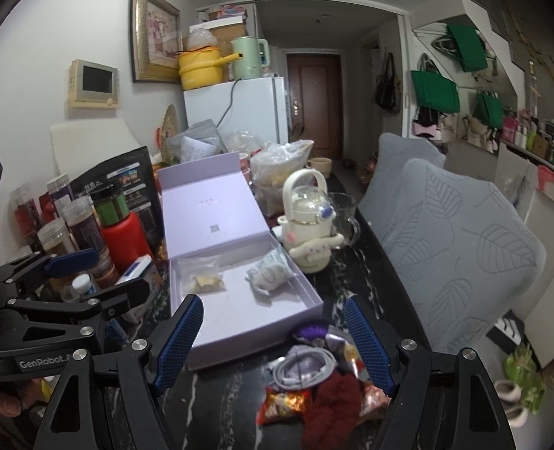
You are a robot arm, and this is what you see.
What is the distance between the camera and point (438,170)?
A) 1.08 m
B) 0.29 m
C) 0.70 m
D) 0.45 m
D
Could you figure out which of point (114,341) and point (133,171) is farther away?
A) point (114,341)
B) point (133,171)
B
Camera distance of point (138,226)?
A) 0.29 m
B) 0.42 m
B
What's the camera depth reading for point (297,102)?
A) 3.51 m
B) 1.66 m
A
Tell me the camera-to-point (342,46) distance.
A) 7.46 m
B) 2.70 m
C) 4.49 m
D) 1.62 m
B
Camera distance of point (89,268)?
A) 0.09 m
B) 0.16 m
B
